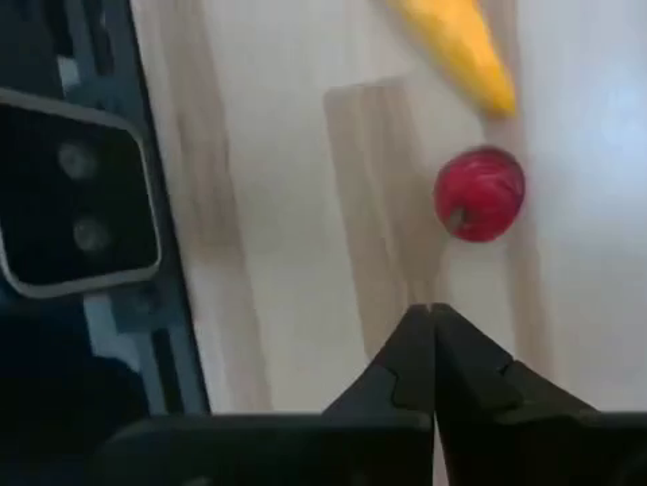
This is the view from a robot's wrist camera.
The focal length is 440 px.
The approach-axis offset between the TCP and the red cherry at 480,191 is 0.9 cm.
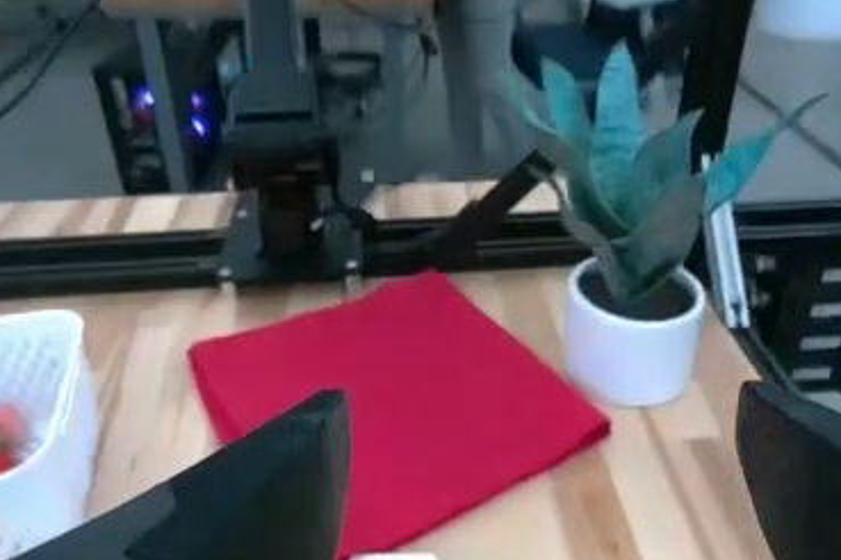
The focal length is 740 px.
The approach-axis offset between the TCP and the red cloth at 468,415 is 35.2 cm.
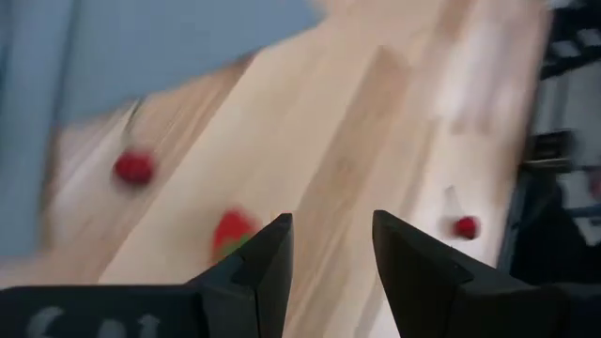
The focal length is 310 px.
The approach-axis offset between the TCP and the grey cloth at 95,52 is 10.1 cm.
